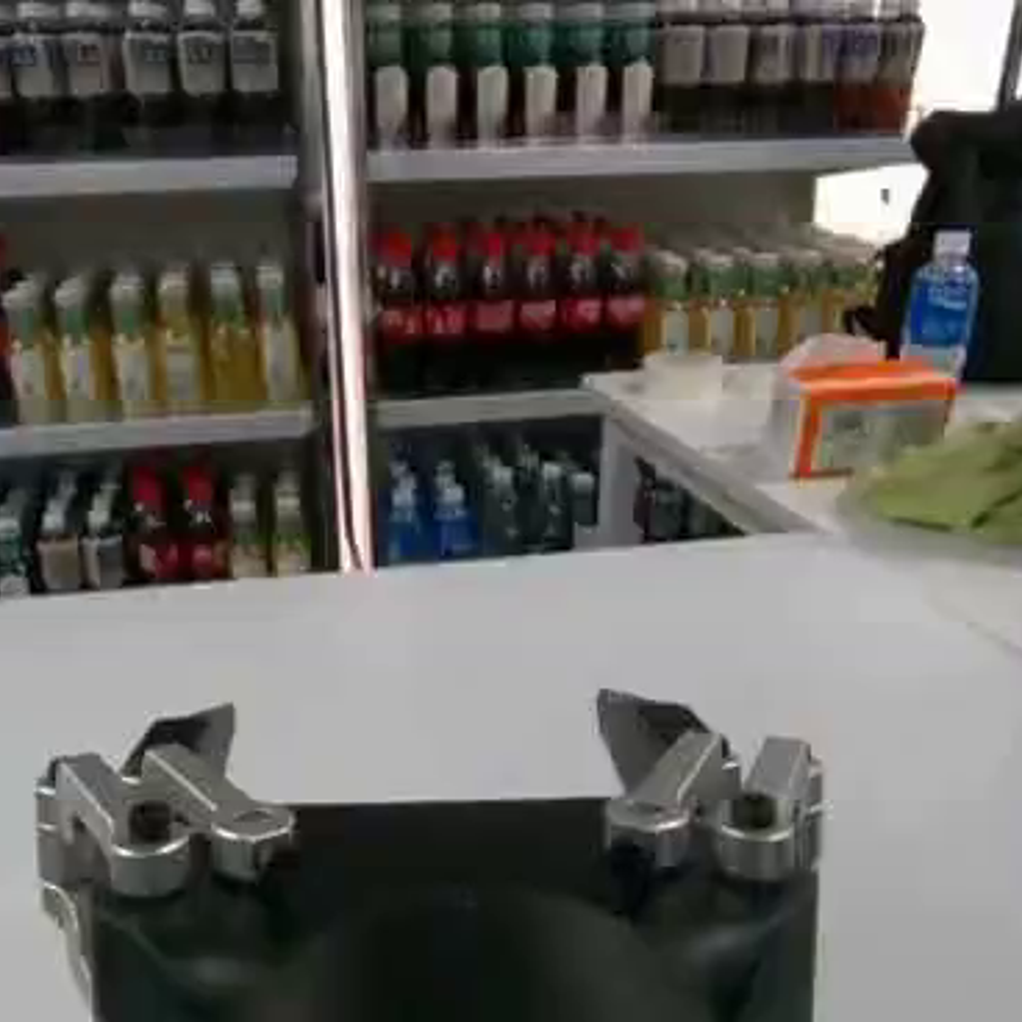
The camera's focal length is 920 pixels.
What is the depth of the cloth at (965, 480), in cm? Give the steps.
Physical size ≈ 8.7 cm
Endpoints: (952, 432), (981, 536)
Size in the image = √((981 − 952)² + (536 − 432)²) = 108 px
Distance from the camera = focal length × physical size ÷ size in the image = 920 × 8.7 ÷ 108 = 74.1 cm
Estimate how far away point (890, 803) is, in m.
0.431
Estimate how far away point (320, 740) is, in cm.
49.0
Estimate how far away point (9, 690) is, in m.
0.544
